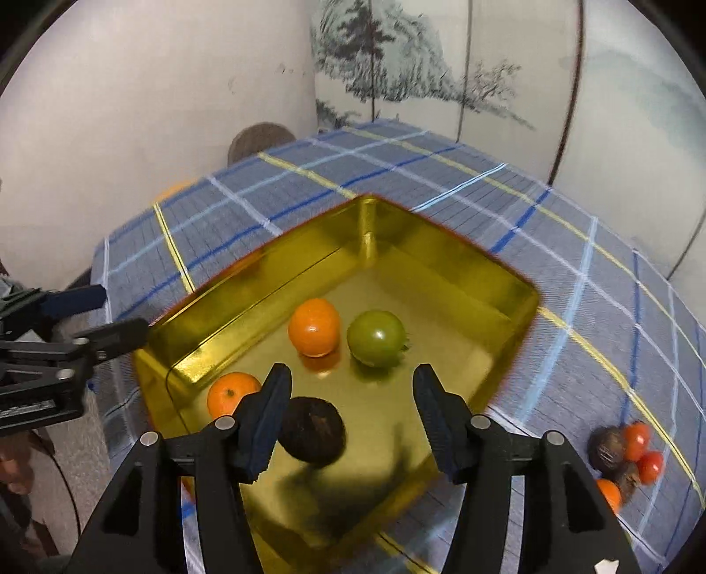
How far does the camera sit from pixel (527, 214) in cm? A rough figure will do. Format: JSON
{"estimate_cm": 30}
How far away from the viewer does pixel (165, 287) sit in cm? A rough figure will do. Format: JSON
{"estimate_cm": 24}
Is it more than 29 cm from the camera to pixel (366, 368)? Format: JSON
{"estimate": false}
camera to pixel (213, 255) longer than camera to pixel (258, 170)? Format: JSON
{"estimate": false}
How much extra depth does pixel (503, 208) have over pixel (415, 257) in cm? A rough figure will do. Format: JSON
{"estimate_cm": 7}
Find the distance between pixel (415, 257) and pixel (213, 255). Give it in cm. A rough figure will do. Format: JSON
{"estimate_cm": 21}
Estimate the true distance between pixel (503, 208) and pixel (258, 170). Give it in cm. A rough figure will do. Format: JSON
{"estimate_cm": 38}
